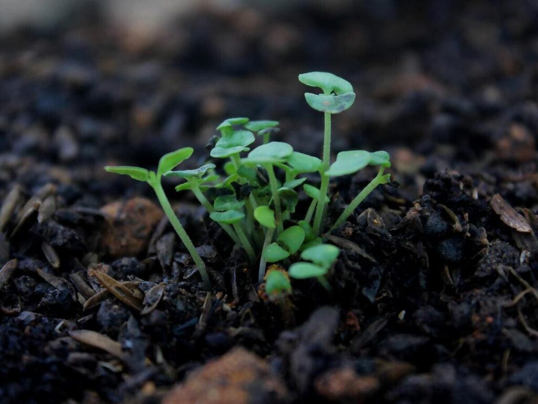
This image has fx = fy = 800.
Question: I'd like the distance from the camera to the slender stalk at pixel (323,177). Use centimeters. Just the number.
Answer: 11.1

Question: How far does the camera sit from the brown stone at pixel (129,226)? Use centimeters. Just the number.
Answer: 13.9

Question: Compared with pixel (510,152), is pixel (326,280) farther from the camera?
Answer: no

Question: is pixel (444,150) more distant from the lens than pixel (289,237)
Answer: yes

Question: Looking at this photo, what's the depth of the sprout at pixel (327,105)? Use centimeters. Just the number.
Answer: 10.9

